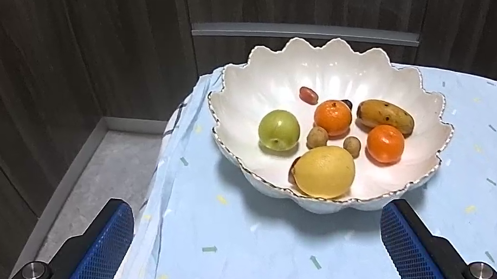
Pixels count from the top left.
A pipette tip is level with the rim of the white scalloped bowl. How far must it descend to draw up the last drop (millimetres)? 61
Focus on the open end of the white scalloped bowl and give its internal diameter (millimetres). 270
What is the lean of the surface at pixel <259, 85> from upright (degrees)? 38
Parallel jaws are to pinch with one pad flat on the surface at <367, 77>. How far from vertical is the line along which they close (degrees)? 52
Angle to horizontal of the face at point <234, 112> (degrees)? 54
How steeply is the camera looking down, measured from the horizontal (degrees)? 44
